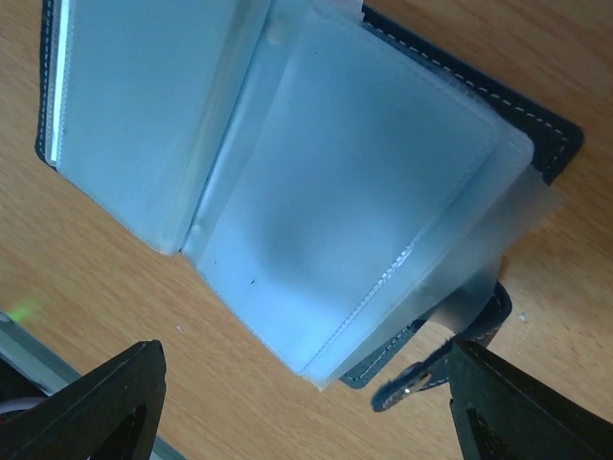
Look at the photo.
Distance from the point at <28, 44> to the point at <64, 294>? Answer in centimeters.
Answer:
12.2
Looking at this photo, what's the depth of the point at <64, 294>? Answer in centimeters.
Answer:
19.7
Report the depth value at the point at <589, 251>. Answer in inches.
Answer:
3.8
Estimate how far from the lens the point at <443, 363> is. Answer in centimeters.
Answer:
12.0
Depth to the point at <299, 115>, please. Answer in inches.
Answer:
3.7
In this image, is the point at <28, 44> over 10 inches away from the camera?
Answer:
No.
